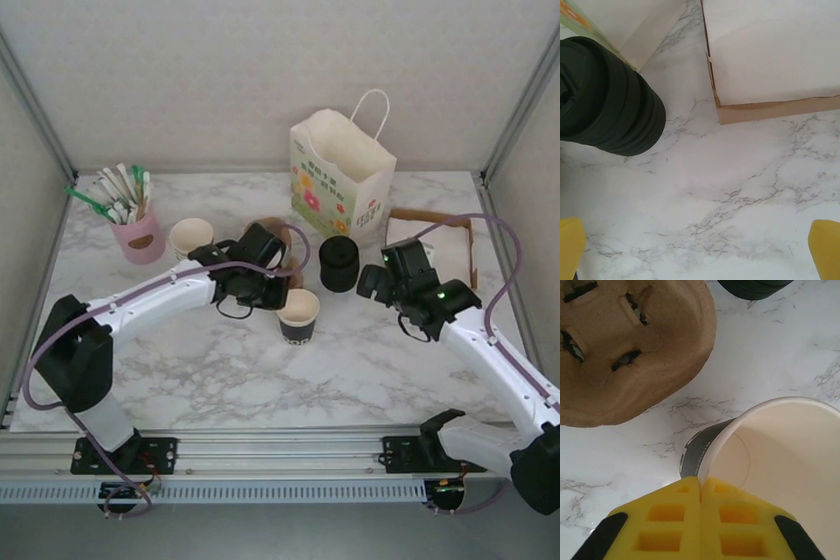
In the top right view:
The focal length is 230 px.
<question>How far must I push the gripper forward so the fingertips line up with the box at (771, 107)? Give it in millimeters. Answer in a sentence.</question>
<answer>Ignoring sideways offset, the box at (771, 107) is ahead of the fingertips along the tool axis by 138 millimeters.</answer>
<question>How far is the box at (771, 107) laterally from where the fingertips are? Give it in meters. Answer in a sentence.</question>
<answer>The sideways correction needed to align the end effector with the box at (771, 107) is 0.069 meters to the right.</answer>
